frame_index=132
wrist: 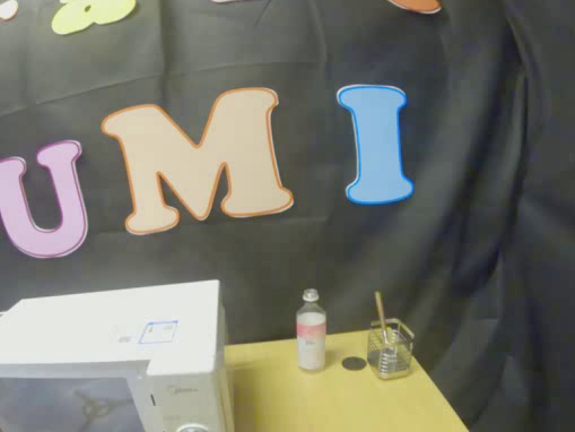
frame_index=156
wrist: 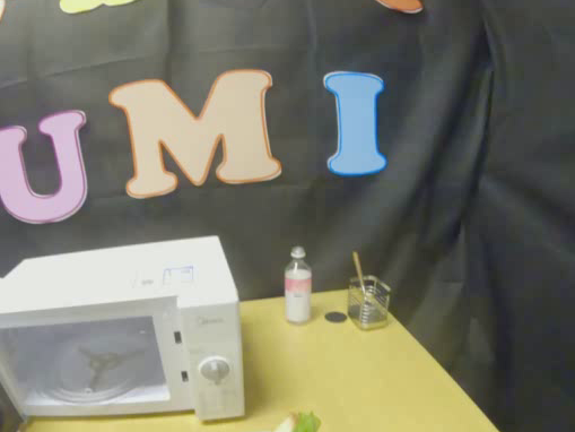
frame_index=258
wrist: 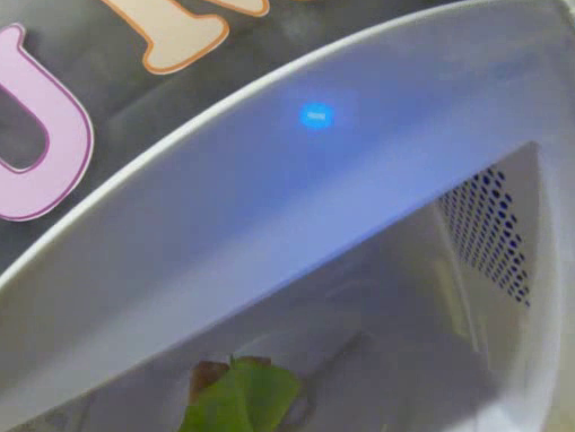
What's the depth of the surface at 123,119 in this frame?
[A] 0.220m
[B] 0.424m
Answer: [B] 0.424m
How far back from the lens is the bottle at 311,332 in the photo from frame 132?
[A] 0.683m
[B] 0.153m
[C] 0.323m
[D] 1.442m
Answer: [A] 0.683m
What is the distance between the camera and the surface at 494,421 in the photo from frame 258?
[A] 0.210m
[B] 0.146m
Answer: [B] 0.146m
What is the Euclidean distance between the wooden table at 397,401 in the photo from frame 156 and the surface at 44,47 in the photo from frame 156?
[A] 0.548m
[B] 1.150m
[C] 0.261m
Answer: [B] 1.150m
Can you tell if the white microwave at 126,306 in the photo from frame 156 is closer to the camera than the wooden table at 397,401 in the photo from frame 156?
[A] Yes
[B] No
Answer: [A] Yes
